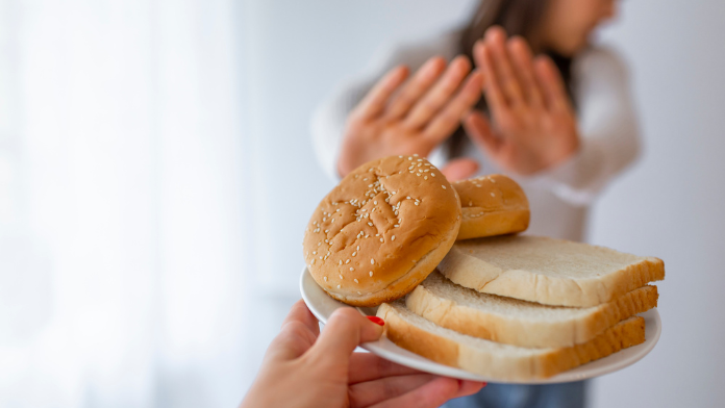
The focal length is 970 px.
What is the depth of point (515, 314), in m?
0.551
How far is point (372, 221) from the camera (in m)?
0.583
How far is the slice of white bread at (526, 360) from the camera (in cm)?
53.3
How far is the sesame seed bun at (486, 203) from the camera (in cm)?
62.5
